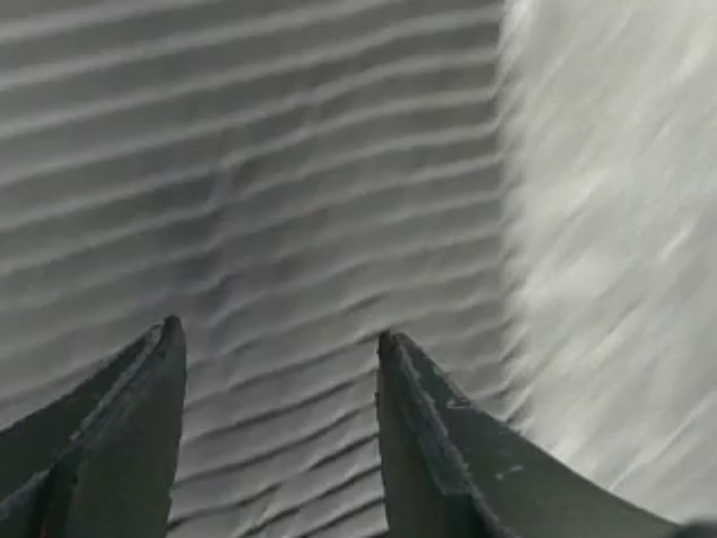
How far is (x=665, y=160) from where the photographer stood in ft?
0.96

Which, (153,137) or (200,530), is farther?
(200,530)

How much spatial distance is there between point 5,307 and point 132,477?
97mm

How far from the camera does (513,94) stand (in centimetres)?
25.4

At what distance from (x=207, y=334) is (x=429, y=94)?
0.09 m

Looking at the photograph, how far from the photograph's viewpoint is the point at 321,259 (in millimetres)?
231

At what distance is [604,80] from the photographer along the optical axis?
0.27 m

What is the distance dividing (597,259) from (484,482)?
8.31 inches

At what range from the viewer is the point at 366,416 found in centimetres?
24.9

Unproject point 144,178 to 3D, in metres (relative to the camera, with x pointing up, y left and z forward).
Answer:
(0.021, 0.049, 0.201)

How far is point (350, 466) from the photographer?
9.80 inches

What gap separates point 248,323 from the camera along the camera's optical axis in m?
0.22

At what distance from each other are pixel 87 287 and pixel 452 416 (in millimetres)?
120

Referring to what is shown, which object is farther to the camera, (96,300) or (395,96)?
(395,96)

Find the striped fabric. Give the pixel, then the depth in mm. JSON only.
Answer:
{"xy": [1, 32], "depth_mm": 179}

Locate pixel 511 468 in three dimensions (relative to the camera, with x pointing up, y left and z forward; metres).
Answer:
(-0.020, -0.015, 0.090)

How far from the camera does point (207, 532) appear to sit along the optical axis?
229 millimetres

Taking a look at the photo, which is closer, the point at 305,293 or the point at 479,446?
the point at 479,446
